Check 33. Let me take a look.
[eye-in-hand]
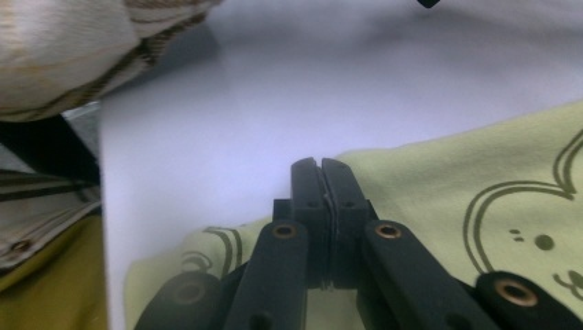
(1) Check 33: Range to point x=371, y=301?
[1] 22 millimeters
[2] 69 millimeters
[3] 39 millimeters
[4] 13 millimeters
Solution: 2
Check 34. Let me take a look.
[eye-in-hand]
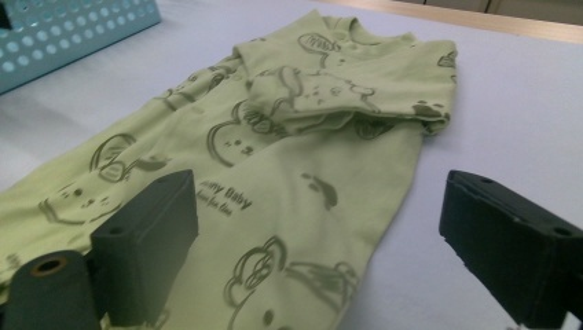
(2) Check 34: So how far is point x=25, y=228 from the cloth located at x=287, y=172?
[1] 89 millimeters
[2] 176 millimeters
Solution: 2
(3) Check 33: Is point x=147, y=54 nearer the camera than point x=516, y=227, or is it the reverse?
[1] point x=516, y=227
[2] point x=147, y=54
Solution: 1
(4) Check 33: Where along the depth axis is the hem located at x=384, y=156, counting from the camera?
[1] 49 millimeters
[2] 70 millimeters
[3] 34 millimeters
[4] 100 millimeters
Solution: 4
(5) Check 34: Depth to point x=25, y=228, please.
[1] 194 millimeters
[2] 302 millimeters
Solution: 1
